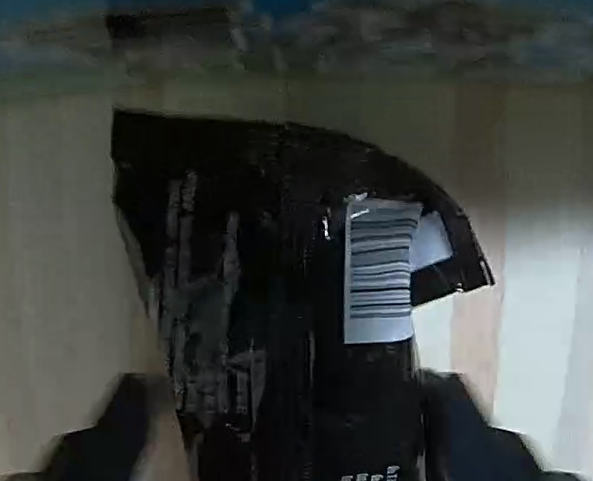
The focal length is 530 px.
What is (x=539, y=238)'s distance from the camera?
0.118m

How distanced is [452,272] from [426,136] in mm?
31

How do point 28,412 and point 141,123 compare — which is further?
point 28,412

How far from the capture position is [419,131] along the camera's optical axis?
0.375 ft

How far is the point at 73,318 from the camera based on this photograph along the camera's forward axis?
11.8 centimetres

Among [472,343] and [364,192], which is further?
[472,343]

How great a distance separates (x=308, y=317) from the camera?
95 mm

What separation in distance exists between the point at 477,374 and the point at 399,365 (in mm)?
37

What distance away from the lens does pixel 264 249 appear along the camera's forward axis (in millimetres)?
96

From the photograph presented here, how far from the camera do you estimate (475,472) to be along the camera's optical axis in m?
0.078

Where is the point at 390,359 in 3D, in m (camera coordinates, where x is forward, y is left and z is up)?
(0.095, -0.017, -0.022)

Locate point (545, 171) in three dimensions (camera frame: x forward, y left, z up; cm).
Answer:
(11.5, -5.9, 1.6)

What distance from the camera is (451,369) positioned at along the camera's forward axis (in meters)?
0.121

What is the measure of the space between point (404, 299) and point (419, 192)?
21 millimetres

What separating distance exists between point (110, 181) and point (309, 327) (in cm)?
5.5

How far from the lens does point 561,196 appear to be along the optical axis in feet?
0.380

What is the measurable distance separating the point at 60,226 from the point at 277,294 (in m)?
0.055

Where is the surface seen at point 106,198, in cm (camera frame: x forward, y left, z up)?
(11.3, 4.2, 0.9)

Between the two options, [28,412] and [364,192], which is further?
[28,412]

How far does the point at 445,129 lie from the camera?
114mm

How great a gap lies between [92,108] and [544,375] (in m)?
0.126
